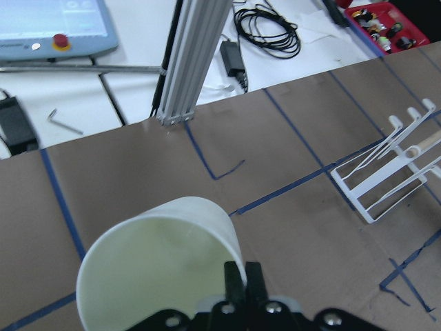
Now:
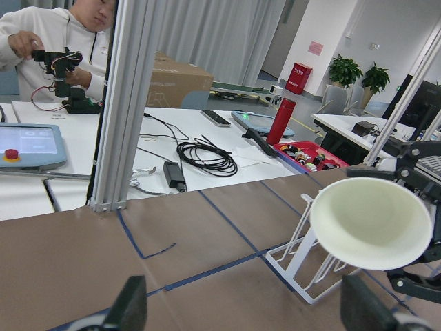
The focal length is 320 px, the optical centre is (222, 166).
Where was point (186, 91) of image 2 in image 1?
out of view
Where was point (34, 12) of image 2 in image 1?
out of view
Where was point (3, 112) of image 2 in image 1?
out of view
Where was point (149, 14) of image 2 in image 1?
out of view
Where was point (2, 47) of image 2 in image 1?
out of view
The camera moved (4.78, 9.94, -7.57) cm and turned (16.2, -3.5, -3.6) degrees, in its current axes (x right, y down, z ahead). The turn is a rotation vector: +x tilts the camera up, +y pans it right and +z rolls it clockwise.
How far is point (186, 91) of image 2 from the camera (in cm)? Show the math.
Match in image 1: out of view, so can't triangulate
Estimated depth ~ 323.4 cm
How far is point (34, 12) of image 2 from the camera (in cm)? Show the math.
Match in image 1: out of view, so can't triangulate
Estimated depth ~ 133.1 cm
